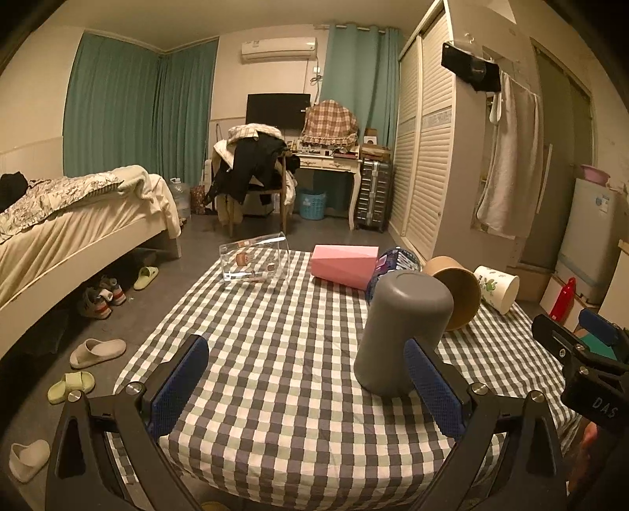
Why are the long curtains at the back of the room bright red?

The curtains are actually a green-teal colour, not red.

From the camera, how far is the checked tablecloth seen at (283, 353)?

23.6 centimeters.

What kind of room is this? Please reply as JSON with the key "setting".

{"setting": "bedroom"}

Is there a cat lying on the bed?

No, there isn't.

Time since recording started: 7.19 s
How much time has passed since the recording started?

7.19 s have passed since the recording started.

